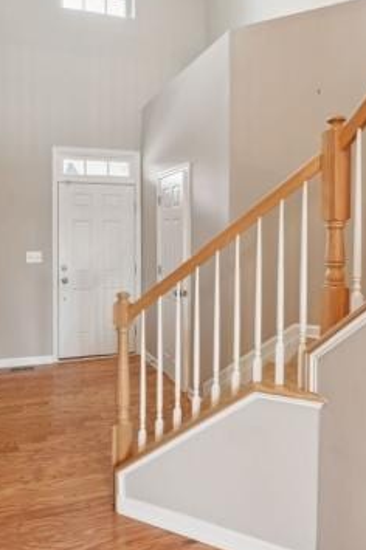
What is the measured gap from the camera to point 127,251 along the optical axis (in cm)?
503

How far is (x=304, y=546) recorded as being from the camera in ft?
6.85

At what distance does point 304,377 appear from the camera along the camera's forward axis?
2036mm

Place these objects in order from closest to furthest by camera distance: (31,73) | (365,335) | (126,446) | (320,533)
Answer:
(365,335)
(320,533)
(126,446)
(31,73)

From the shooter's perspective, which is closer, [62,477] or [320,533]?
[320,533]

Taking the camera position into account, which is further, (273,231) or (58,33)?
(58,33)

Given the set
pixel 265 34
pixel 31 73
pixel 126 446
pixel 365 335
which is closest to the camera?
pixel 365 335

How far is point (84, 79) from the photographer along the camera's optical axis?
15.0 ft

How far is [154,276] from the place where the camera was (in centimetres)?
470

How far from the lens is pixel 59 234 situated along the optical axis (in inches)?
184

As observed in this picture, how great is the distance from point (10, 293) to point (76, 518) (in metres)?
2.78

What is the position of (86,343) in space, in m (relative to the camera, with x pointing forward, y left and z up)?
(4.93, 1.13, -0.76)

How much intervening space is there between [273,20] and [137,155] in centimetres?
232

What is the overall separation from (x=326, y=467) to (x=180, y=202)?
8.40 feet

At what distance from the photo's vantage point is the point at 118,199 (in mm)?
4907

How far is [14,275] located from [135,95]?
2512 mm

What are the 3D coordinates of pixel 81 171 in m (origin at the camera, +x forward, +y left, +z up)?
(4.72, 1.18, 1.21)

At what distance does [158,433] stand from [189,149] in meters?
2.37

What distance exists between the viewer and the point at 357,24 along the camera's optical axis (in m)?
2.74

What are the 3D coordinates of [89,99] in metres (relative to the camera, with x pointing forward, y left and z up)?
(4.62, 1.09, 2.03)

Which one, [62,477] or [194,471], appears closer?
[194,471]

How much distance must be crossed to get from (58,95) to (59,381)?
308cm

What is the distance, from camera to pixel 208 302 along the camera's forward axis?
3.50 metres
